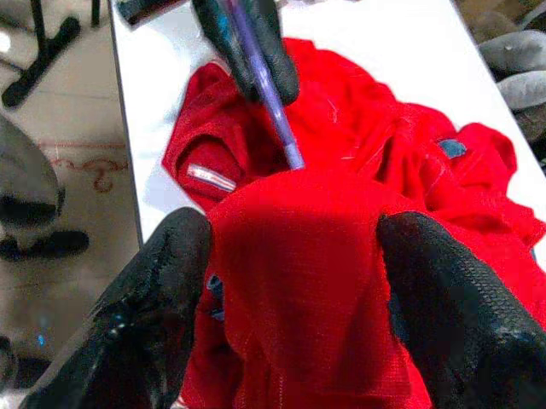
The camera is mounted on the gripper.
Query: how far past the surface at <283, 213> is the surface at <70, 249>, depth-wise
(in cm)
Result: 75.4cm
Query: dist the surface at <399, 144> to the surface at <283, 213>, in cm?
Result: 21.4cm
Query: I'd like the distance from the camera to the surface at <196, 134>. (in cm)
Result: 25.7cm
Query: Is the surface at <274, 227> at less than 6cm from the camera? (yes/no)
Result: no
